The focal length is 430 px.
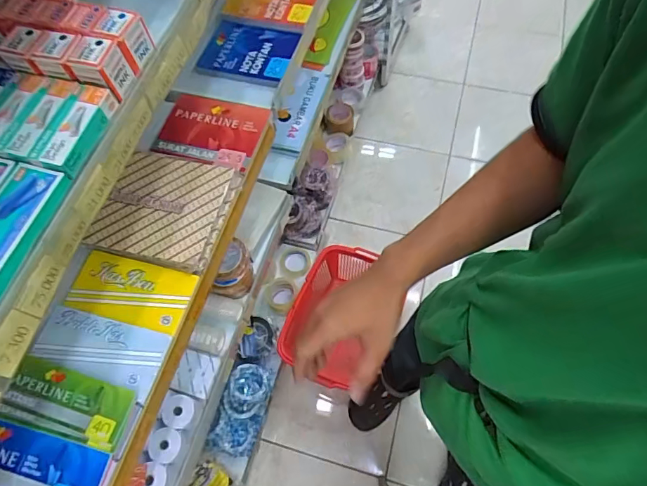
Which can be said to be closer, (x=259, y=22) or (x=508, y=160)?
(x=508, y=160)

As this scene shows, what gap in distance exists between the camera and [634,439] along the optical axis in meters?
0.260

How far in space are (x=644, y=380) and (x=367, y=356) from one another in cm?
26.3

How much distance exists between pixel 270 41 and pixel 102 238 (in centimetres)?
57.4

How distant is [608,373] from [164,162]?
76.9 cm

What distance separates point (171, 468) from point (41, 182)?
66.3 centimetres

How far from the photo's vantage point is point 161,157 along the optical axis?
2.715ft

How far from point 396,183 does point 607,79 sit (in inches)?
54.22

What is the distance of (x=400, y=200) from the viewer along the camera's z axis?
1616 mm

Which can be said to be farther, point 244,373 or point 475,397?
point 244,373

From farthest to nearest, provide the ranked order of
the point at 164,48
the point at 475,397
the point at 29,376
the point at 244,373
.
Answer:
the point at 244,373 → the point at 29,376 → the point at 164,48 → the point at 475,397

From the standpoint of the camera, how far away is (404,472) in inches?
48.89

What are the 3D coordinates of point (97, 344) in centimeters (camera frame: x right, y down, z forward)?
(-35.4, 15.9, 67.8)

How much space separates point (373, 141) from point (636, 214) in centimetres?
154.4

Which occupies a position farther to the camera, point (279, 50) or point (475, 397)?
point (279, 50)

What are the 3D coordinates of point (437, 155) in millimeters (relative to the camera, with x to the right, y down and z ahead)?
(450, -344, 1718)

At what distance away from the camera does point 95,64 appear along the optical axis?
0.422m

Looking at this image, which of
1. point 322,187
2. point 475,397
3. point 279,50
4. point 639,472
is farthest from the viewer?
point 322,187

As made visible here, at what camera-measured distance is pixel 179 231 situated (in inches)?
29.38

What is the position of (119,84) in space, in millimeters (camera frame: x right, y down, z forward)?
(-211, -163, 448)

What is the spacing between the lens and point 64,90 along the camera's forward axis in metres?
0.439

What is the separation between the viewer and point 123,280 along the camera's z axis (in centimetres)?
73.7

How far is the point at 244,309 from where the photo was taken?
1.002 meters
